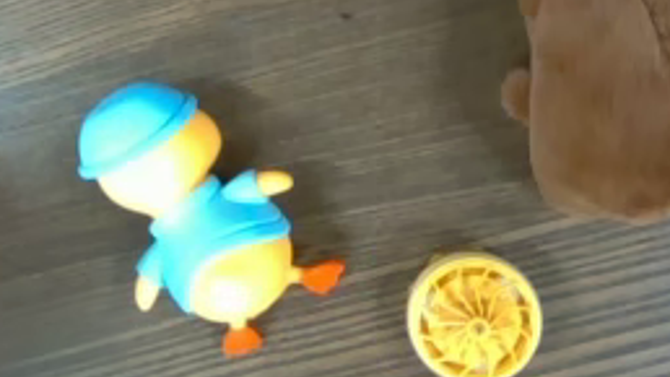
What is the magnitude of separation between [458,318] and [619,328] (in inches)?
2.81

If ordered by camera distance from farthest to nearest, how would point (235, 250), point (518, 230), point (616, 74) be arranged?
point (518, 230)
point (235, 250)
point (616, 74)

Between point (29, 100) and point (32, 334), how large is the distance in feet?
0.338

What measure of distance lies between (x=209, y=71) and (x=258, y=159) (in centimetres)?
4.4

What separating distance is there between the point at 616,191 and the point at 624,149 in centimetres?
1.7

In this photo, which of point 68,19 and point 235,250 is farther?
point 68,19

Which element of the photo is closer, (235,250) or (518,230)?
(235,250)

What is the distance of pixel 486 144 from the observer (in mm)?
356

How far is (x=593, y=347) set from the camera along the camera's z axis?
0.361 metres

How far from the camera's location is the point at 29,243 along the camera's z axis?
37.0cm

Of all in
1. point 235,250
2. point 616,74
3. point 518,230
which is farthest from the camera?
point 518,230

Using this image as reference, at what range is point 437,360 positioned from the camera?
0.341 metres

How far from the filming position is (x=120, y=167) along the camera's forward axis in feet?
1.050

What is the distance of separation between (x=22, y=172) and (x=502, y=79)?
0.213m

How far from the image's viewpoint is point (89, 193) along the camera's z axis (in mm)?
367

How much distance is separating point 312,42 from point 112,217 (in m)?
0.115

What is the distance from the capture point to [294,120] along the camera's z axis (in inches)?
14.16

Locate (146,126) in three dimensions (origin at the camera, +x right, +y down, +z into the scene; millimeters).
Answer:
(-72, -24, 318)

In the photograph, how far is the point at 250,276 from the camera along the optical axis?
323 mm

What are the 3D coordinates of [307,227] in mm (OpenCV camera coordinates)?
(-12, 16, 363)

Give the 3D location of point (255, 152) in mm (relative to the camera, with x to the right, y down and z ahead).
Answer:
(-34, -16, 362)

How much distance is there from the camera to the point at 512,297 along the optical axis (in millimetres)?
338

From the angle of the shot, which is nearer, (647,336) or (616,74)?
(616,74)
